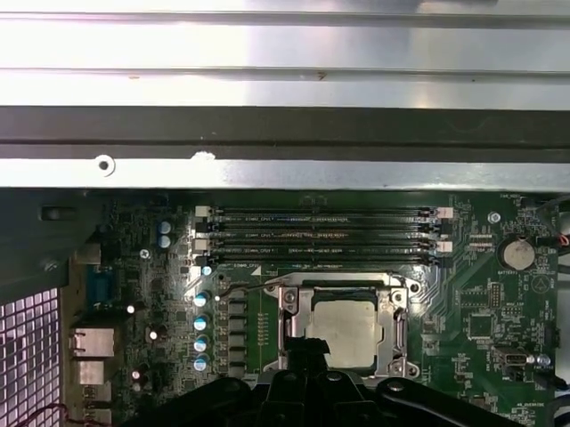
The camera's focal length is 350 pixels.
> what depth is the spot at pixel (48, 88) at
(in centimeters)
Depth: 24.7 cm.
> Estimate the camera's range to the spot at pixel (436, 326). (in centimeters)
23.5 cm from the camera.
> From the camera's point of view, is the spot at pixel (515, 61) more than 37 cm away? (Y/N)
N
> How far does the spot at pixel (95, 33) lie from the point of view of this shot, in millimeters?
That's 247 mm.
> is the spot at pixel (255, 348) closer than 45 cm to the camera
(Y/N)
Y
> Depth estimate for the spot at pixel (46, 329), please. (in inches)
Maybe 7.4 in.
